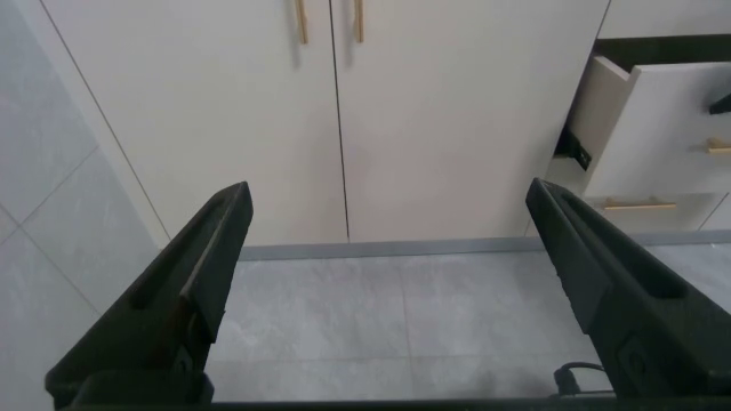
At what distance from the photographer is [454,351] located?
804 millimetres

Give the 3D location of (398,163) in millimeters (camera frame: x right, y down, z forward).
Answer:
(67, -93, 732)

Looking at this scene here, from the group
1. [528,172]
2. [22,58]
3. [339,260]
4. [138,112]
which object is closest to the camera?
[22,58]

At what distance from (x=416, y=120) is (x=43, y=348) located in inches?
26.93

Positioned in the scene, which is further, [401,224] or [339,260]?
[339,260]

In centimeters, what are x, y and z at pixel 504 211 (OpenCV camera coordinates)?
(31.1, 0.0, 82.7)

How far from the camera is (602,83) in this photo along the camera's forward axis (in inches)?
23.44

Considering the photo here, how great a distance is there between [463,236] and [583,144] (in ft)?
1.057

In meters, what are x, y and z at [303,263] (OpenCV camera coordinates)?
(-0.157, 0.134, 0.986)

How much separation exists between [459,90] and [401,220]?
31.5cm

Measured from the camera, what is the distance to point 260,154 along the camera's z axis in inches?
27.61

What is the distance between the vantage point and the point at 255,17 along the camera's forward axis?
1.778 feet

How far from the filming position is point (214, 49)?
0.569 m

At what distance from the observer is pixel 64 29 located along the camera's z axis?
1.769ft

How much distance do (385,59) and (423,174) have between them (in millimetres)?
244

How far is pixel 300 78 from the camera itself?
1.995ft

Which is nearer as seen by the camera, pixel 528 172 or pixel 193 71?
pixel 193 71

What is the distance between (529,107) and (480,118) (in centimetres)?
8.6

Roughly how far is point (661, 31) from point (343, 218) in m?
0.642

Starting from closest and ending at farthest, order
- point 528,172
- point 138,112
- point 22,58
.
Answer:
point 22,58
point 138,112
point 528,172

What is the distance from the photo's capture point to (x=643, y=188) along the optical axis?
2.159ft

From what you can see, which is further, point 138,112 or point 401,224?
point 401,224

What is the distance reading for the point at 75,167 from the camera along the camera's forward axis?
0.614 m
